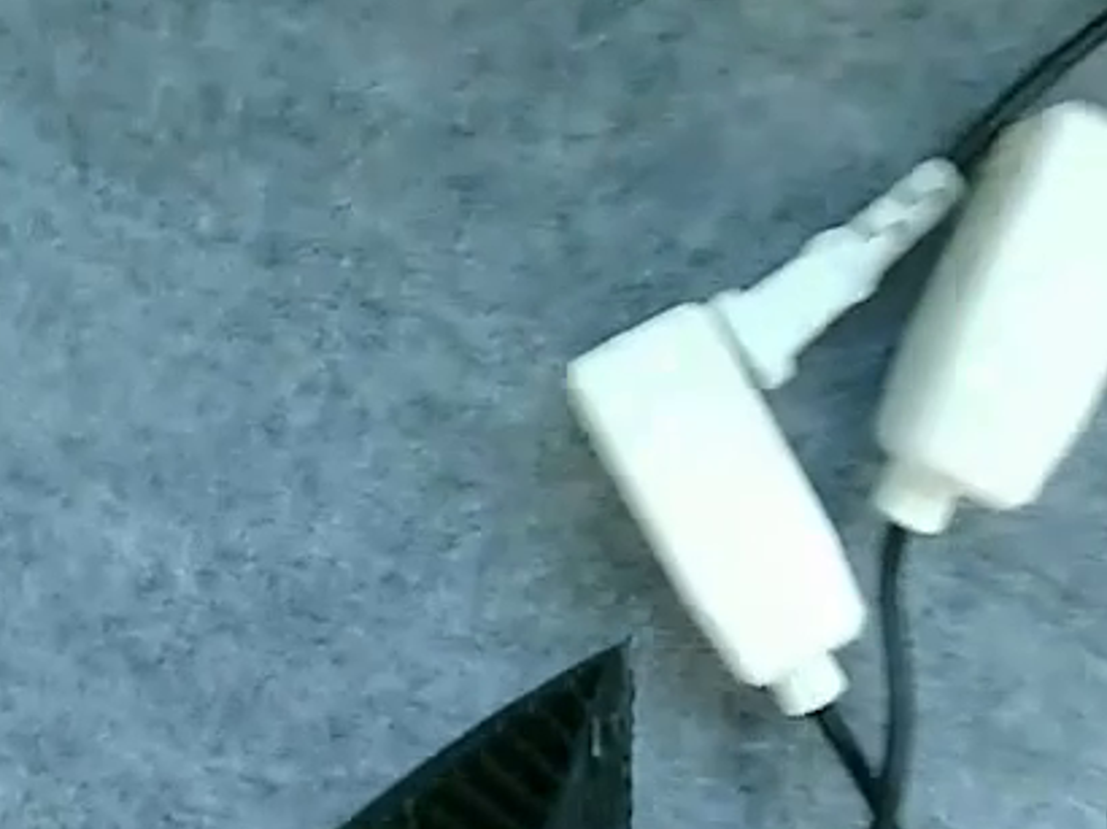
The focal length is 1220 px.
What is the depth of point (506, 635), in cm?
18.4
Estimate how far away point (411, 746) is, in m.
0.188
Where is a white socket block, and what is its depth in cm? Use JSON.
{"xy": [681, 425], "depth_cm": 15.0}
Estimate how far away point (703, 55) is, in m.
0.171
